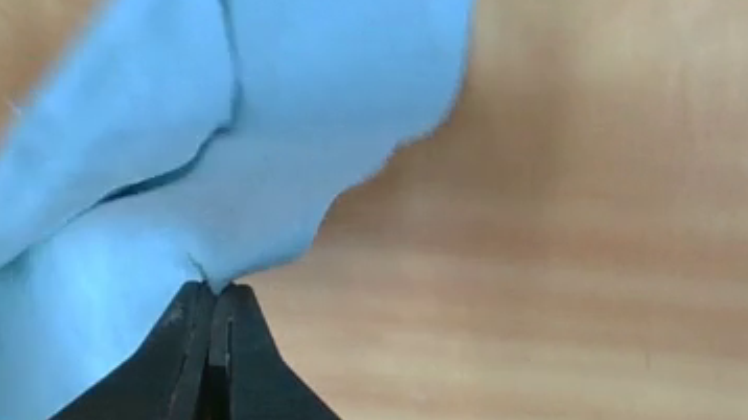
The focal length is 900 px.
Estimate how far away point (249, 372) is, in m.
0.103
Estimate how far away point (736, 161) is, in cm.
16.6
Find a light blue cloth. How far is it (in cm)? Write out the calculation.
Location: (266, 59)
Edge pixels: (84, 35), (304, 249)
Size in the image = √((304 − 84)² + (249 − 35)²) = 307 px
Actual size ≈ 7.0 cm
Distance from the camera = focal length × actual size ÷ size in the image = 900 × 7.0 ÷ 307 = 20.5 cm
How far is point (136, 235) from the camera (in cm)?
20.8
